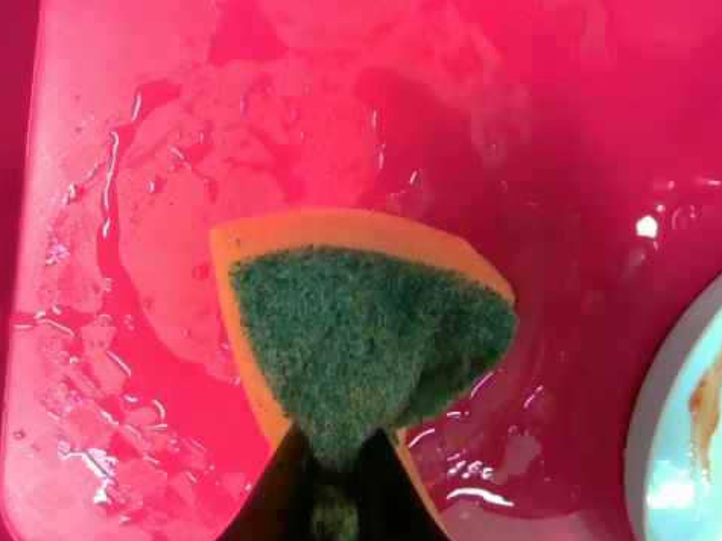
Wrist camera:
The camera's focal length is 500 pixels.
Estimate how far the surface at (40, 271) lies from the sponge near (368, 341) in the physical scene. (Unit: inches) Number only. -> 4.3
What depth does the camera see the sponge near (368, 341) at? (Unit: inches) Number only. -> 3.3
Next: the surface at (266, 277) or the surface at (149, 47), which is closer to the camera? -> surface at (266, 277)
Straight-line distance, the surface at (128, 145) to the surface at (192, 330)? (Unit: inches) Number only. -> 2.3
Quick one: depth of the surface at (128, 145)? (Unit: inches) Number only. -> 5.5
Distance between the surface at (266, 277) and the surface at (304, 297) please
(Unit: inches) Number only. -> 0.3
